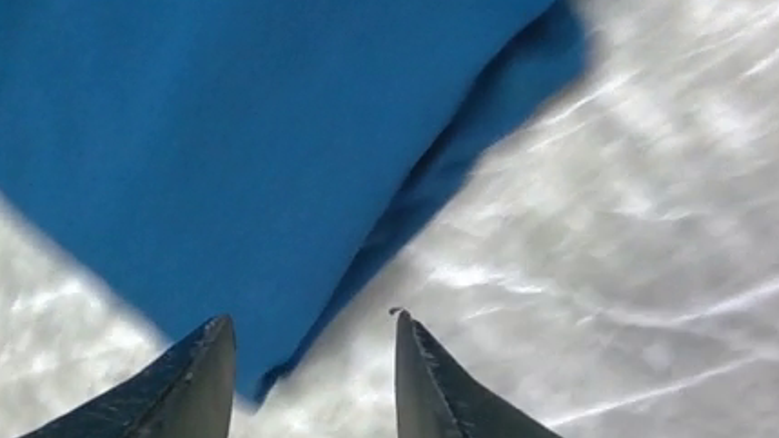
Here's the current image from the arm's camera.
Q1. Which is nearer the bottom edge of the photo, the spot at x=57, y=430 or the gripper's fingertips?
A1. The spot at x=57, y=430

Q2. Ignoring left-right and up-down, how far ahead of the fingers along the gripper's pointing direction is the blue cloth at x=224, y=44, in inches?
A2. 5.2 in

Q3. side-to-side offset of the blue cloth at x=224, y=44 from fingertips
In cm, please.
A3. Left 3.5 cm

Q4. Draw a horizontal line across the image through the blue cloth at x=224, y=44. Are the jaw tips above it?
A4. No

